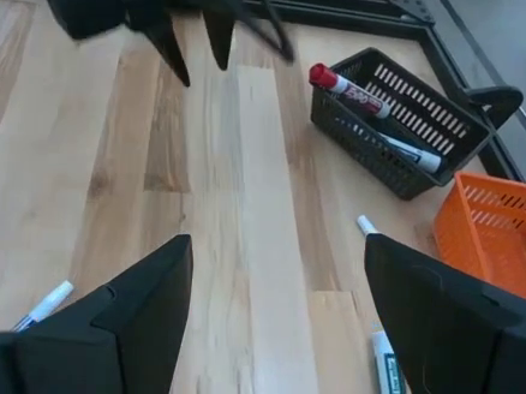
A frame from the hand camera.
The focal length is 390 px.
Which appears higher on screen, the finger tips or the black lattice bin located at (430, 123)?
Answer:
the black lattice bin located at (430, 123)
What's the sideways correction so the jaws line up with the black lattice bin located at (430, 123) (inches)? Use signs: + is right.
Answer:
+7.5
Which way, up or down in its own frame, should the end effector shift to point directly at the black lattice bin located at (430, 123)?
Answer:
down
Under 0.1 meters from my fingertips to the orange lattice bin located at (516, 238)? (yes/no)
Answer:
no
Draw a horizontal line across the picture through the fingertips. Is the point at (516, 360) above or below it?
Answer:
below
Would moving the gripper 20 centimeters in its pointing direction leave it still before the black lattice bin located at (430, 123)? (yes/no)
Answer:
yes
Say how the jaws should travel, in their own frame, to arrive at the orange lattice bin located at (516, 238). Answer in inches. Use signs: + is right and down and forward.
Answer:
+9.8, +4.9, +9.0
